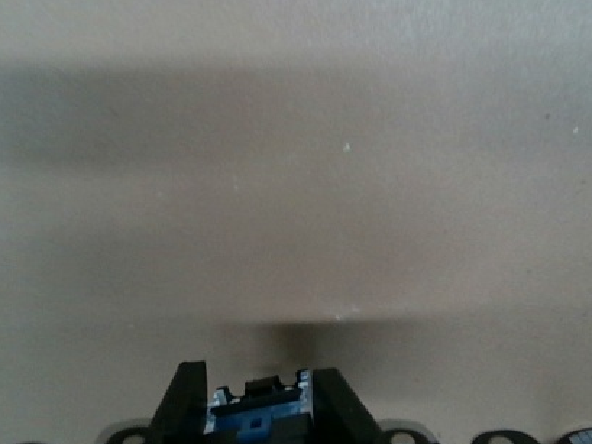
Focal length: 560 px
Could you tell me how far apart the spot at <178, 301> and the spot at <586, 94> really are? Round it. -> 0.14 m.
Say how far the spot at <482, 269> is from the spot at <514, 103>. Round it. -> 0.05 m.
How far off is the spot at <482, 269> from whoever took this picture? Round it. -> 0.18 m.
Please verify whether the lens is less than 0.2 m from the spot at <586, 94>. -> Yes.
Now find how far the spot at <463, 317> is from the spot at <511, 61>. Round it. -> 0.08 m.
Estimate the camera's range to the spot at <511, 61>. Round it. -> 0.16 m.
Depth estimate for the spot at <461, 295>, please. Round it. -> 0.18 m.
